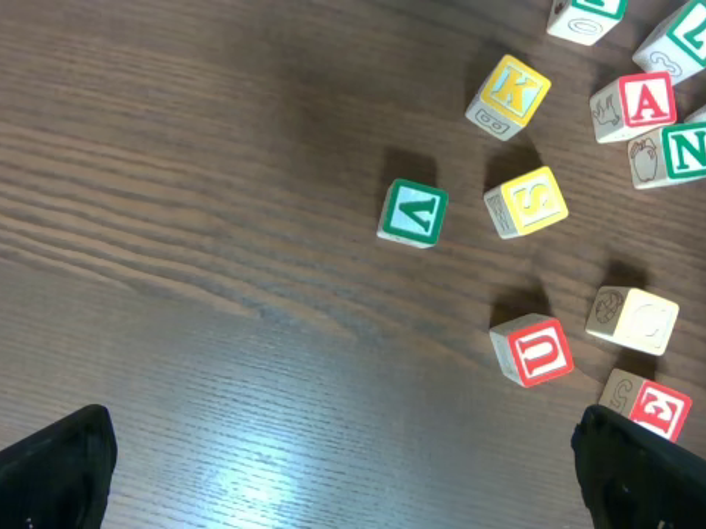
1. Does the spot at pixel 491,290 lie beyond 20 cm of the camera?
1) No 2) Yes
2
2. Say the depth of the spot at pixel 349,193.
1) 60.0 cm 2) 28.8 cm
2
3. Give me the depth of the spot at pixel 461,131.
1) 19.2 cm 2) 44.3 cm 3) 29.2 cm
3
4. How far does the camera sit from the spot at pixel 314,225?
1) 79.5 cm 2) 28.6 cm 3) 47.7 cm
2
